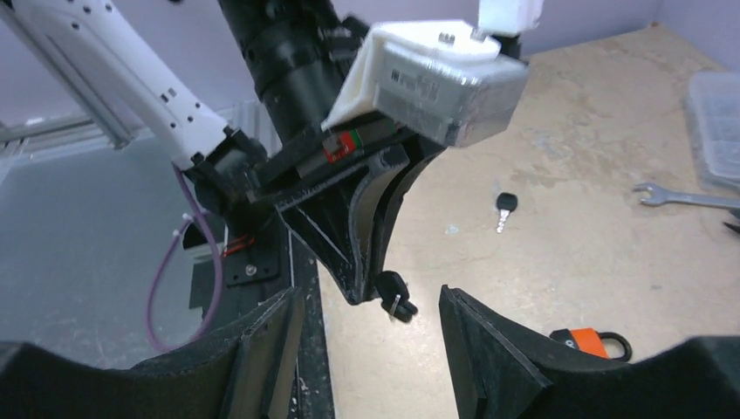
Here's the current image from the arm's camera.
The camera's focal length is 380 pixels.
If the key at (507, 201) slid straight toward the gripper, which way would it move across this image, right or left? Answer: left
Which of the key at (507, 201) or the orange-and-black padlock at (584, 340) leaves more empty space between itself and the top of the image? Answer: the orange-and-black padlock
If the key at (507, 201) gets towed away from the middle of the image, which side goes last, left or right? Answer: left
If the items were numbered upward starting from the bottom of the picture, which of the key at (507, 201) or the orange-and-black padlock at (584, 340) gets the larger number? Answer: the key
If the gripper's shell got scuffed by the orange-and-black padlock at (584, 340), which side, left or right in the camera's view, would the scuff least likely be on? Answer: left
